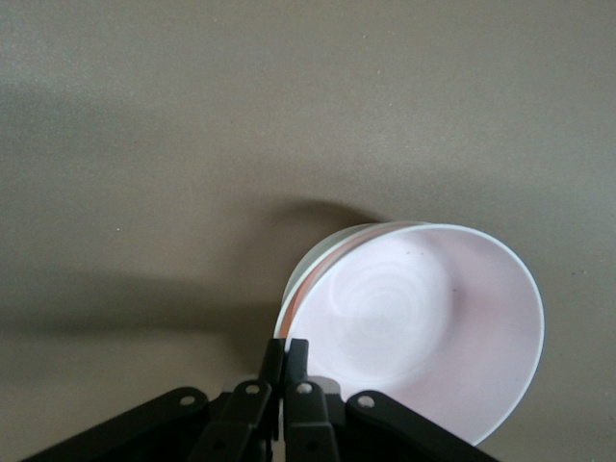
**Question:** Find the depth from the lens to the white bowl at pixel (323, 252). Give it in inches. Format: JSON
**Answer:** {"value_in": 6.5}

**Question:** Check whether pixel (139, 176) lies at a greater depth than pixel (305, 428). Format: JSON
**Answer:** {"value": true}

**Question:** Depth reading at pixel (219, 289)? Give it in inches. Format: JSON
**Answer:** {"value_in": 7.4}

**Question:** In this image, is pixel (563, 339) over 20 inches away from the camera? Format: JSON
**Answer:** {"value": false}

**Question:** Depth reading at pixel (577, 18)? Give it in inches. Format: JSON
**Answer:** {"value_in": 8.1}

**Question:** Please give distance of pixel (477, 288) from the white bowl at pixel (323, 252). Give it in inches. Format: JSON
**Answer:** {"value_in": 3.2}

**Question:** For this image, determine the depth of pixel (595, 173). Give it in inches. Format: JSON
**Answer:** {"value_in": 9.1}

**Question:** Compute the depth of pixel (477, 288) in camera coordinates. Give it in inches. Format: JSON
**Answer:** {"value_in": 7.3}

